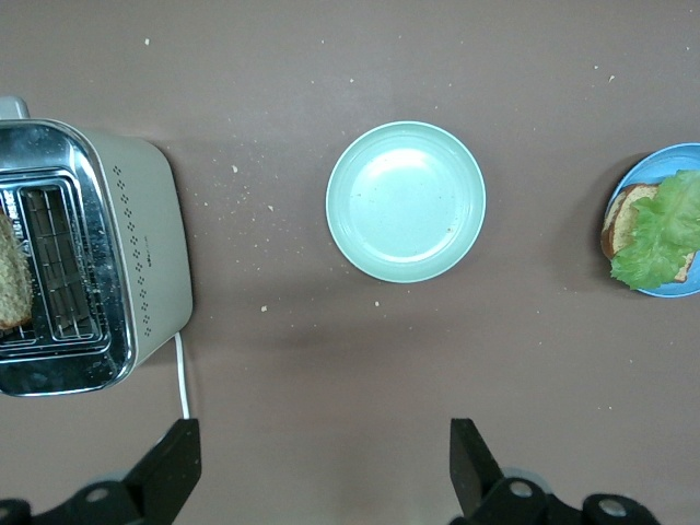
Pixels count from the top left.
Is the toaster at (131, 252) left or right of the gripper, and by how much? Reply in plain English.
Around 7.8 inches to the left.

Am I supposed to move up or down in my camera frame to point at the toaster at (131, 252)? Reply in plain English.
Camera frame says up.

